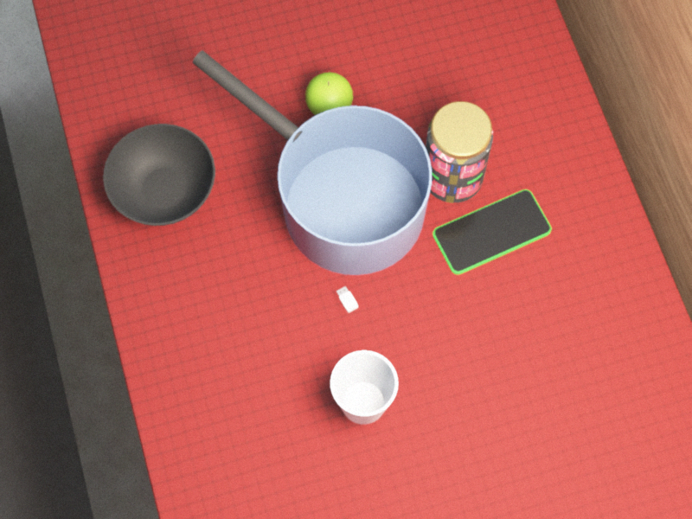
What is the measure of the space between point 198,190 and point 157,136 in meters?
0.10

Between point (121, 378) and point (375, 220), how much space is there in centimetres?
101.7

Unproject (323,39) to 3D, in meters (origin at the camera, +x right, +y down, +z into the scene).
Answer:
(-0.032, -0.322, 1.828)

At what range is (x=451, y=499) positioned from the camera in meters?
1.59

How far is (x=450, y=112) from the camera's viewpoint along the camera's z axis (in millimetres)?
1615

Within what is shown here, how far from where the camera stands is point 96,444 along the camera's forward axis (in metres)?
2.51

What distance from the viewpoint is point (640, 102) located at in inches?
71.68

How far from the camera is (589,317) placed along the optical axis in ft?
5.49

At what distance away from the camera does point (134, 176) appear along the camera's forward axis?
5.709 ft

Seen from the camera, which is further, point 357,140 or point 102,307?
point 102,307

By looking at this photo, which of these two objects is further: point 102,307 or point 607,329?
point 102,307

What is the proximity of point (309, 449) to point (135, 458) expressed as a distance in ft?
3.19

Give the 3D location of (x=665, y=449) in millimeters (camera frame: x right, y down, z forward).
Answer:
(411, 244, 1608)

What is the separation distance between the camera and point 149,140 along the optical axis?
68.36 inches

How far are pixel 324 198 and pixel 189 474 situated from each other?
420 mm

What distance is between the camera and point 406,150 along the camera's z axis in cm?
170.0

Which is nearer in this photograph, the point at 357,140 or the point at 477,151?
the point at 477,151

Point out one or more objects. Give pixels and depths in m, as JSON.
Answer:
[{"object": "phone", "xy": [491, 232], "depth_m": 1.709}, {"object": "plug", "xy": [347, 299], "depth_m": 1.674}]
